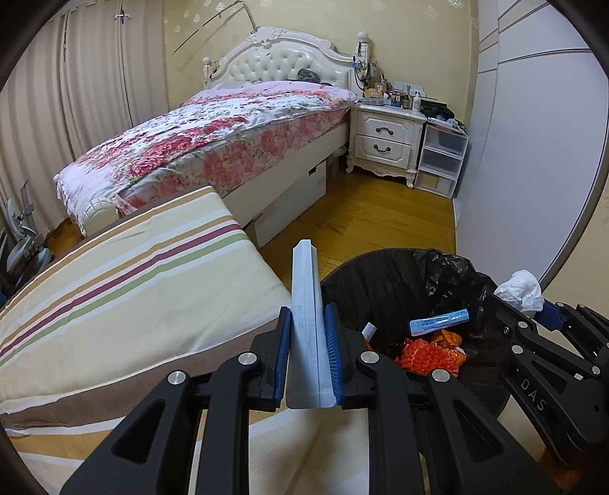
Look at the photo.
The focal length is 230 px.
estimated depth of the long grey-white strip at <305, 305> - 121 millimeters
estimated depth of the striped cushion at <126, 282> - 185 millimeters
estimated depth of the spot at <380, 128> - 1385 millimeters
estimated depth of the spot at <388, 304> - 298 millimeters
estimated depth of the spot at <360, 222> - 1281 millimeters
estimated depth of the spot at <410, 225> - 1258 millimeters
